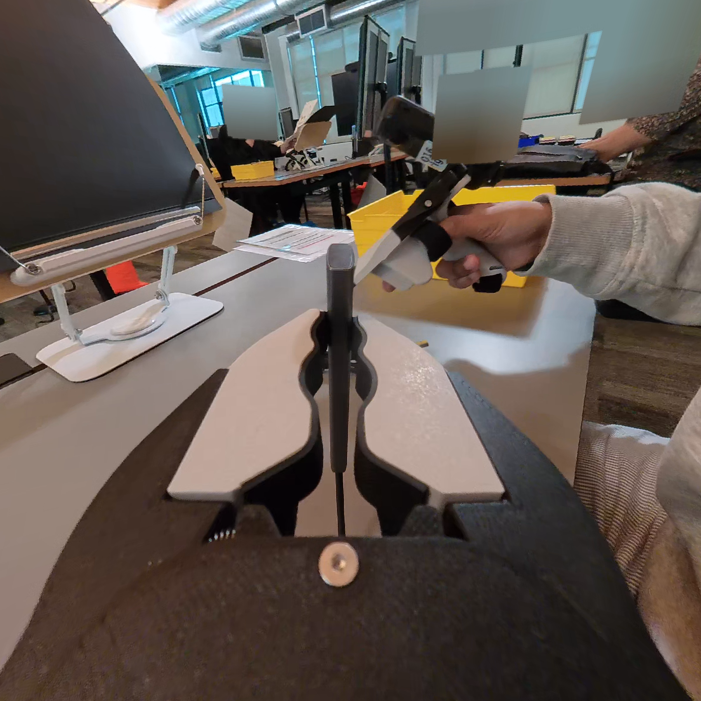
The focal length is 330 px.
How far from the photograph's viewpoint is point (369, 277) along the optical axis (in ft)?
1.88

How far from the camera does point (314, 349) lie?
0.10 m

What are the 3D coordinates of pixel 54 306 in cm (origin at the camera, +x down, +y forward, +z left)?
(-37.0, 269.3, 244.6)

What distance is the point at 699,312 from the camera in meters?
0.31

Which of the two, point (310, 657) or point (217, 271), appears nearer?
point (310, 657)

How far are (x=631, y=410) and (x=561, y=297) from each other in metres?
1.08

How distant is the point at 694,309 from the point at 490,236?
0.646 feet

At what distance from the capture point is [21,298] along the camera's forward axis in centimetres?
303.6

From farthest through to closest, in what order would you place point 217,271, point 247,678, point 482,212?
point 217,271 → point 482,212 → point 247,678

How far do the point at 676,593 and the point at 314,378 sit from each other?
27.4 centimetres

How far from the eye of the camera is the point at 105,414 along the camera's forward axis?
0.34 m

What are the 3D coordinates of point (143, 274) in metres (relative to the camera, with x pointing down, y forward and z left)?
(-0.775, 3.266, 2.076)

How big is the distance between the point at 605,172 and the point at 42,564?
1.94 m

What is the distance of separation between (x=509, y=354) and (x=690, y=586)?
202 millimetres

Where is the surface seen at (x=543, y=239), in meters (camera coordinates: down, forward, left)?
(-0.106, 0.314, -0.183)

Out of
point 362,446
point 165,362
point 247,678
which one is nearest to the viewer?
point 247,678

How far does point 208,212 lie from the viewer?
1.536 ft

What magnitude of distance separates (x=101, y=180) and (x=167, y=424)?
44.2 cm

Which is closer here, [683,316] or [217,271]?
[683,316]

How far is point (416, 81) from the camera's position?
1.38m

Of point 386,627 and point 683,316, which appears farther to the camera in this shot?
point 683,316

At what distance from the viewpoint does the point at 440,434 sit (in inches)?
3.00

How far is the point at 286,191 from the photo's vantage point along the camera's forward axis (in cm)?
245.3
